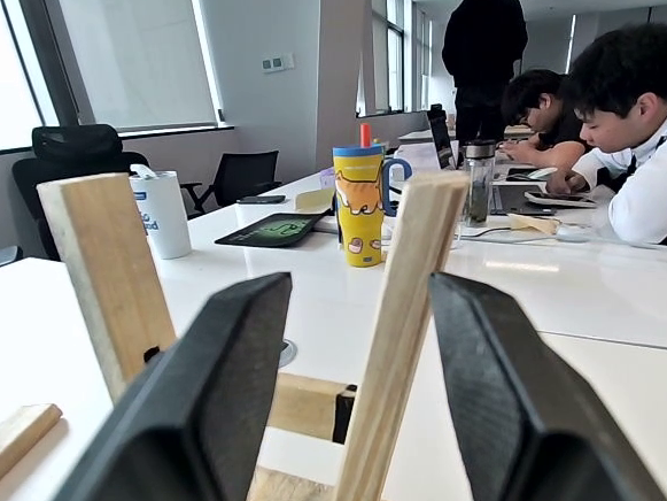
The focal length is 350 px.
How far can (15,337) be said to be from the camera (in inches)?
19.93

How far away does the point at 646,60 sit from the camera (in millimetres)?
649

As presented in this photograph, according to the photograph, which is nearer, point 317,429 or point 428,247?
point 428,247

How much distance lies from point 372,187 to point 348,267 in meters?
0.152

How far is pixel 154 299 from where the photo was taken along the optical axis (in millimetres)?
193

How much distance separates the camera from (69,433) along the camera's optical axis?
0.327 m

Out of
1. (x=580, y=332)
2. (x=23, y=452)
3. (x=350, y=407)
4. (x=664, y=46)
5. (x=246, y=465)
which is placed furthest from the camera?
(x=664, y=46)

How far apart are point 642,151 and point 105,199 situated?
3.171 feet

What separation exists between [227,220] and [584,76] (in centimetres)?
93.8

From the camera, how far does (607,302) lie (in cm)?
44.4

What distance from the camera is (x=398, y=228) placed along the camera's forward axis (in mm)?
111

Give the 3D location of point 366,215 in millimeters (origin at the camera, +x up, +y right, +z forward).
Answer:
(59, 58, 595)

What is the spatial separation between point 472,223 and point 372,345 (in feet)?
2.451

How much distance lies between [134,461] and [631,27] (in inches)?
39.19

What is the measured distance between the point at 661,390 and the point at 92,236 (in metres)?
0.456

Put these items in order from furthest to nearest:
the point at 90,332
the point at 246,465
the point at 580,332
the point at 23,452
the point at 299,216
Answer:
the point at 299,216 > the point at 580,332 > the point at 23,452 > the point at 90,332 > the point at 246,465

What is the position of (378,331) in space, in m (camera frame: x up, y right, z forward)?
(-0.028, 0.016, 0.120)

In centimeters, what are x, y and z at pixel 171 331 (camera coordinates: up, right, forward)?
(-4.6, -9.1, 19.9)

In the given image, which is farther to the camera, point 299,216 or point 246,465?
point 299,216

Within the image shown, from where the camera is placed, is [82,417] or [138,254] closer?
[138,254]

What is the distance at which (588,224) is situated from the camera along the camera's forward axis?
725mm

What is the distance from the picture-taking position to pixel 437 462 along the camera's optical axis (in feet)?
0.835

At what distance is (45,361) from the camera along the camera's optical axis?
0.442m
